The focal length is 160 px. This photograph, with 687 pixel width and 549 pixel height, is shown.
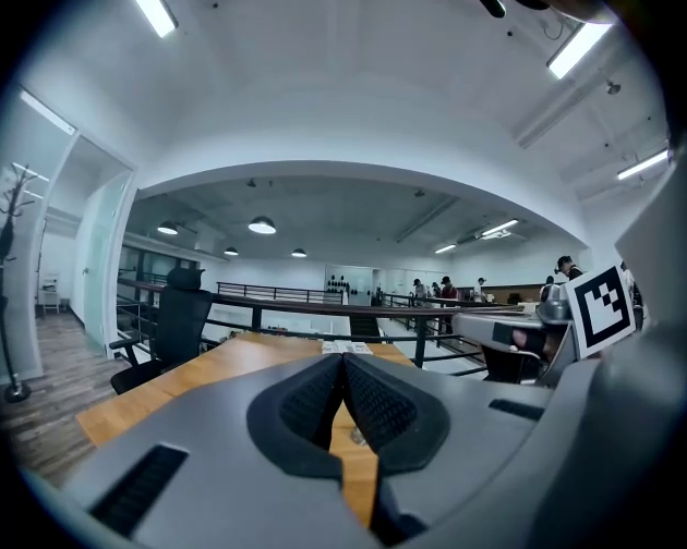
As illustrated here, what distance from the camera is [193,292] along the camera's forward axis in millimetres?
1038

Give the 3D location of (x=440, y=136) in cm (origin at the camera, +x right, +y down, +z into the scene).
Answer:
(118.2, -170.0, 149.7)

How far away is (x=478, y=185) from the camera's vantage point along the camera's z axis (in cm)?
145.4

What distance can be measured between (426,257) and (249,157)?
7131 mm

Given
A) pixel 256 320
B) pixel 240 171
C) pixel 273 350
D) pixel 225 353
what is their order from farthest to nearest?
pixel 240 171 → pixel 256 320 → pixel 273 350 → pixel 225 353

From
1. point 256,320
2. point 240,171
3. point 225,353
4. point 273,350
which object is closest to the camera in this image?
point 225,353

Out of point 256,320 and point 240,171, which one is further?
point 240,171

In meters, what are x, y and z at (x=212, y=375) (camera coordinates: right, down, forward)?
(-0.509, 0.391, 0.478)

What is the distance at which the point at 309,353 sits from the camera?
835 millimetres

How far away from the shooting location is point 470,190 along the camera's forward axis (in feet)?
4.991

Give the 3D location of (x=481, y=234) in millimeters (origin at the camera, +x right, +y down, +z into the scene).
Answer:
(4905, -1425, 4777)

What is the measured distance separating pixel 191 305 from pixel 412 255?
7.172m

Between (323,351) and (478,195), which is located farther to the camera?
(478,195)

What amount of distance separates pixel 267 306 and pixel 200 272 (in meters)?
0.648

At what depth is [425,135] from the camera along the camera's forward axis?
58.46 inches

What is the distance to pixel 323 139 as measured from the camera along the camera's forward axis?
1.420 m

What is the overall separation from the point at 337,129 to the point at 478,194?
180.7 centimetres

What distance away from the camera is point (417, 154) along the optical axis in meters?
1.441

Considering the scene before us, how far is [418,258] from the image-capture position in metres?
6.750

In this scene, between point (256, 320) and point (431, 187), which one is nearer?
point (256, 320)

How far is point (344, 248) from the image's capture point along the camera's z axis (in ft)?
21.885

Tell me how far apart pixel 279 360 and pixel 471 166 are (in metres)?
2.656

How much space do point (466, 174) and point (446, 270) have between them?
20.691 feet
